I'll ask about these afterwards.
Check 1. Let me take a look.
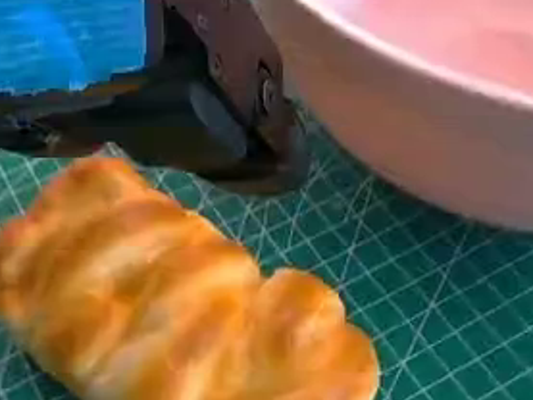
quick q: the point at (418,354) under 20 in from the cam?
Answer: Yes.
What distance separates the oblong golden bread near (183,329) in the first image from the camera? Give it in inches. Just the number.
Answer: 7.2
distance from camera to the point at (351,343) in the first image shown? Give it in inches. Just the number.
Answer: 7.5
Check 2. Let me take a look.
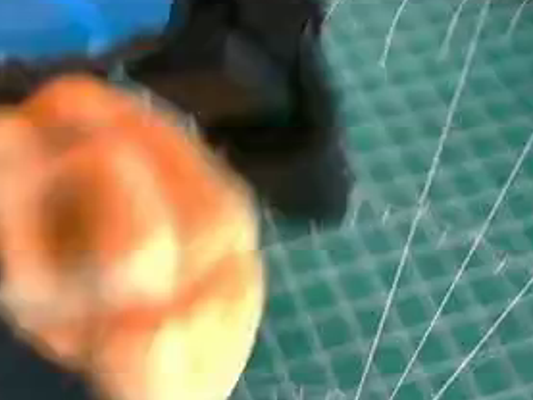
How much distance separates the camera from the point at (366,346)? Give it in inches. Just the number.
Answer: 7.0
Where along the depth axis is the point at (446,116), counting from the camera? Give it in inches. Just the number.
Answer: 8.5
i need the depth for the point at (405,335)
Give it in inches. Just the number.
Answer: 7.1
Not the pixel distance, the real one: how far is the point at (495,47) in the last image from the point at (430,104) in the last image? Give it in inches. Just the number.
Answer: 1.3
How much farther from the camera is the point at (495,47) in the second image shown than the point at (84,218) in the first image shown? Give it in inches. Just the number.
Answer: 1.3
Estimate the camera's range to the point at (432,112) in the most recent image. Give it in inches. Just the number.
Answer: 8.5
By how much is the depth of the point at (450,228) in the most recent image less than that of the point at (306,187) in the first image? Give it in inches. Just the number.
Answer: 2.7
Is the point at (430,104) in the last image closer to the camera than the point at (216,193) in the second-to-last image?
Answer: Yes.
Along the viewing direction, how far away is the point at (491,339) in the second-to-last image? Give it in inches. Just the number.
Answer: 9.2
